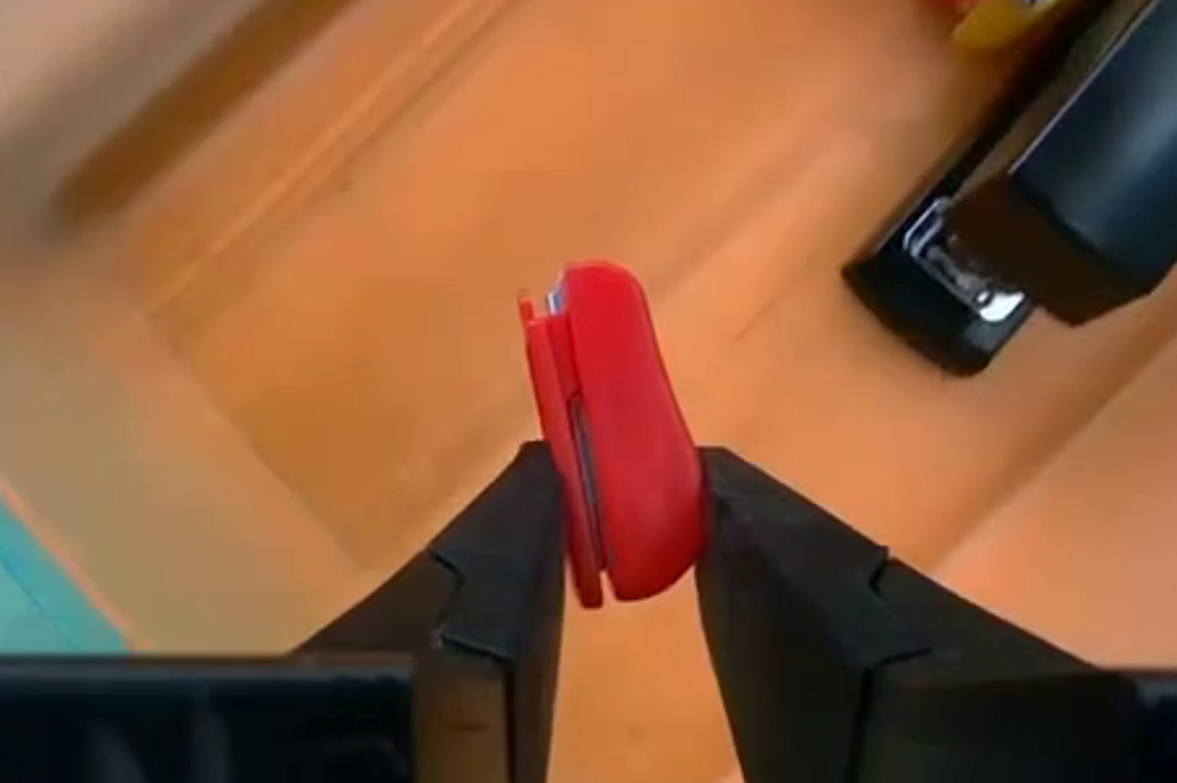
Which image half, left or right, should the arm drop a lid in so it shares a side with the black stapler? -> right
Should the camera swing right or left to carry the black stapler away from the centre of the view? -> left
